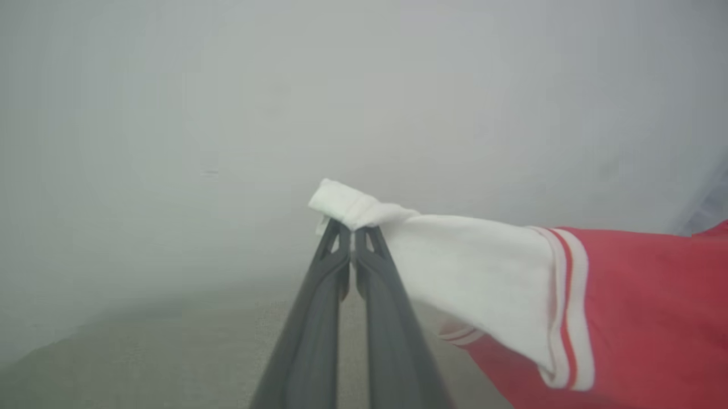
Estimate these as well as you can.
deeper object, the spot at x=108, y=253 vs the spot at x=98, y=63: The spot at x=108, y=253.
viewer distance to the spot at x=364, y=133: 456mm.
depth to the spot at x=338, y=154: 466mm.
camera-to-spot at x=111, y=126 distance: 384mm.
